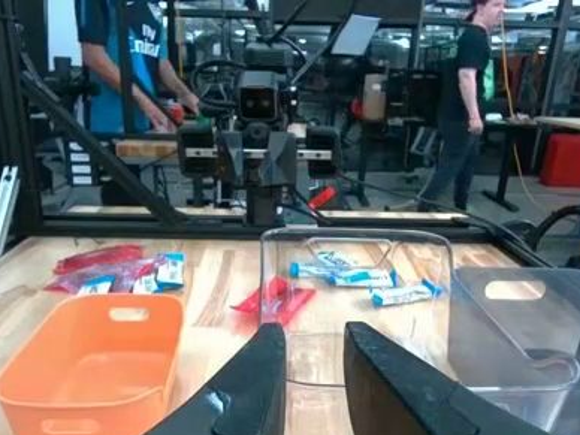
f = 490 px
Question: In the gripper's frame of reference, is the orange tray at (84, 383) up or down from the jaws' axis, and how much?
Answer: down 16.8 cm

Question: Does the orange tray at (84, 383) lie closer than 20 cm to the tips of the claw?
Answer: no

